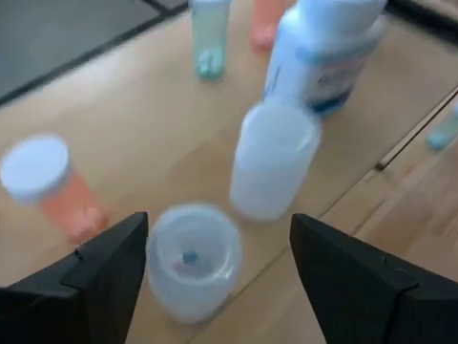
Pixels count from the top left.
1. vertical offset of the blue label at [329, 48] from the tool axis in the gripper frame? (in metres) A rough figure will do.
In the gripper's own frame, the vertical correction needed to align with the blue label at [329, 48] is 0.06 metres up.
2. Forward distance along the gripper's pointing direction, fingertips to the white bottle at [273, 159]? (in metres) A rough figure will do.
Along the tool axis, the white bottle at [273, 159] sits beyond the tool tip by 0.02 metres.
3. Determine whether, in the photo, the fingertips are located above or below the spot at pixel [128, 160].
In the photo, the fingertips are below the spot at pixel [128, 160].
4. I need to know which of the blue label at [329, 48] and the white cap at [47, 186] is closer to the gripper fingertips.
Between the white cap at [47, 186] and the blue label at [329, 48], the end-of-arm tool is nearest to the white cap.
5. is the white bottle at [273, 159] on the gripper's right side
yep
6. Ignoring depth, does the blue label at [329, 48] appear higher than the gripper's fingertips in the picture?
Yep.
